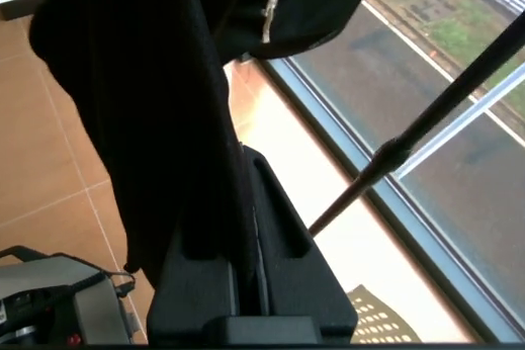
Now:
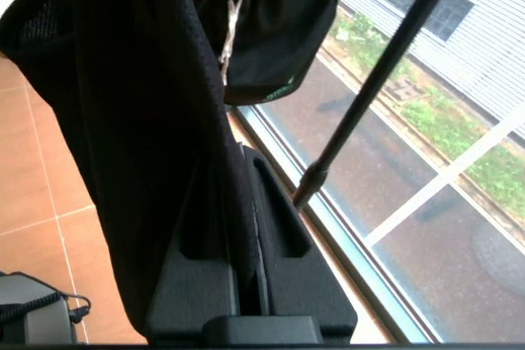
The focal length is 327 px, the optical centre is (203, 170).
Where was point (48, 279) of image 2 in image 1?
[88, 256]
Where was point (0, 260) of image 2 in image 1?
[36, 238]
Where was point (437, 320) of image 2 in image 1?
[489, 269]
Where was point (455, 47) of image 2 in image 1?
out of view
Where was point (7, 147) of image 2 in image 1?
[24, 120]
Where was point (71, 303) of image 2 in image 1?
[116, 281]
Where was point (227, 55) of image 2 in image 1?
[271, 6]
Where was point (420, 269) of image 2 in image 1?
[468, 217]
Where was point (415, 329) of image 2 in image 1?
[463, 278]
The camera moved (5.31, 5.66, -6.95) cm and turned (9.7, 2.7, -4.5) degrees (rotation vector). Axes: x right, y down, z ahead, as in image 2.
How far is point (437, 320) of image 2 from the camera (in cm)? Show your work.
Match in image 1: (489, 269)
Lens distortion: too large to triangulate
Depth by eye ≈ 108.6 cm
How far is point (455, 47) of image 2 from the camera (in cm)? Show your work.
Match in image 1: out of view, so can't triangulate
Depth by eye ≈ 80.0 cm
